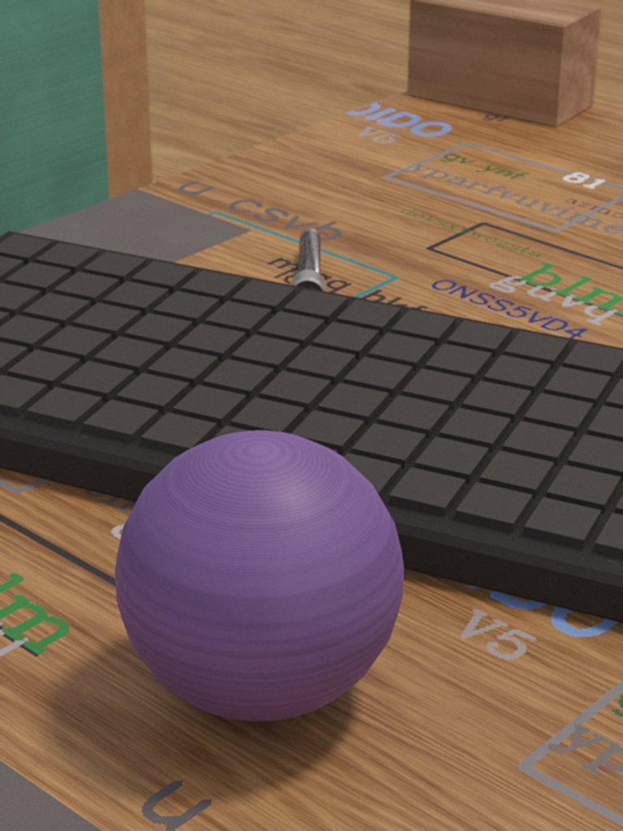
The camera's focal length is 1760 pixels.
estimated depth of the block located at <505, 56>: 78.0cm
estimated depth of point <21, 596>: 45.8cm
estimated depth of the keyboard located at <337, 373>: 53.3cm
estimated depth of the bolt located at <309, 261>: 62.5cm
estimated depth of the ball located at <259, 575>: 37.4cm
